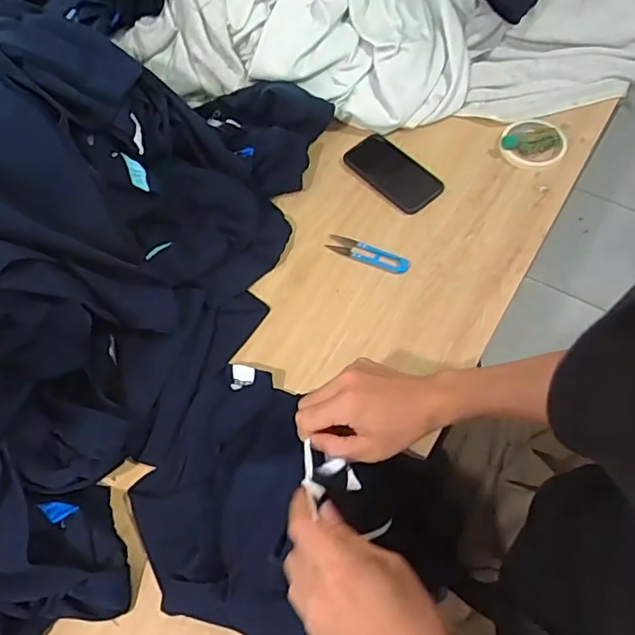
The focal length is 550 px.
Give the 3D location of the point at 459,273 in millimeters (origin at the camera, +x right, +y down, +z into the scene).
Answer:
(193, -59, 743)

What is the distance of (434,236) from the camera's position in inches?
30.56

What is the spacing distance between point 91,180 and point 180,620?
475 mm

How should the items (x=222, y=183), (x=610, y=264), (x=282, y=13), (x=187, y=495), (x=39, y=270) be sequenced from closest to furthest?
1. (x=39, y=270)
2. (x=187, y=495)
3. (x=222, y=183)
4. (x=282, y=13)
5. (x=610, y=264)

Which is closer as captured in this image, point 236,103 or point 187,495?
point 187,495

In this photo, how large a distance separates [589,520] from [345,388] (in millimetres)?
255

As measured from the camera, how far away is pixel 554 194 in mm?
786

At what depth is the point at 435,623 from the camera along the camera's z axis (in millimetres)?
368

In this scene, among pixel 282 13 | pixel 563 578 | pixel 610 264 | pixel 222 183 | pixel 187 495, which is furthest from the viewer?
pixel 610 264

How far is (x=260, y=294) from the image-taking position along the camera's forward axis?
0.75m

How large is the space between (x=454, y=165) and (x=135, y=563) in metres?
0.69

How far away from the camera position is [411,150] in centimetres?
84.9

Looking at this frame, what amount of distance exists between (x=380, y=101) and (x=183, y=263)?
0.41 meters

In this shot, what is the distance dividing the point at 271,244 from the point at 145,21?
1.452ft

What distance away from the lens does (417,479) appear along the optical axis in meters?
0.65

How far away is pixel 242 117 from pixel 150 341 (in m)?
0.40

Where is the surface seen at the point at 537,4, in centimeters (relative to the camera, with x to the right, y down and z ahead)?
(35.1, -49.9, 87.3)

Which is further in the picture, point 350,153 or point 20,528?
point 350,153

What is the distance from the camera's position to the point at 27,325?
529 mm

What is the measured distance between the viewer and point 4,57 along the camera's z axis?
0.61m

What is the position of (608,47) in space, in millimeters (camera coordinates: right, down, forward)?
(475, -441, 893)

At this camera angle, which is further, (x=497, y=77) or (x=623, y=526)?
(x=497, y=77)

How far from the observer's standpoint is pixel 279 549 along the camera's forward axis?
18.65 inches
